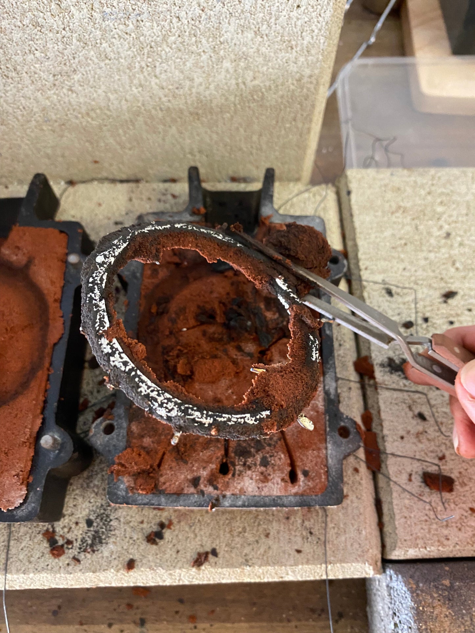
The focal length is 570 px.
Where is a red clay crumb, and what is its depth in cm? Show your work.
Pixel: (370, 449)
Opposite edges: (358, 424), (377, 471)
Span in the image = √((377 - 358)² + (471 - 424)²) = 51 px
Actual span ≈ 2.2 cm
Depth = focal length × actual span / span in the image = 570 × 2.2 / 51 = 24.6 cm
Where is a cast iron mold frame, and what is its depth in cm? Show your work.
Pixel: (335, 418)
Opposite edges: (233, 192), (236, 506)
Span in the image = √((236 - 233)² + (506 - 192)²) = 314 px
Actual span ≈ 12.2 cm
Depth = focal length × actual span / span in the image = 570 × 12.2 / 314 = 22.1 cm
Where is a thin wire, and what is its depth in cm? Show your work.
Pixel: (405, 391)
Opposite edges: (337, 376), (449, 434)
Span in the image = √((449 - 337)² + (434 - 376)²) = 126 px
Actual span ≈ 5.6 cm
Depth = focal length × actual span / span in the image = 570 × 5.6 / 126 = 25.3 cm
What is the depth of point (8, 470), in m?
0.205
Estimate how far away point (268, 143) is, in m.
0.272
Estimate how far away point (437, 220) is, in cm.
28.6
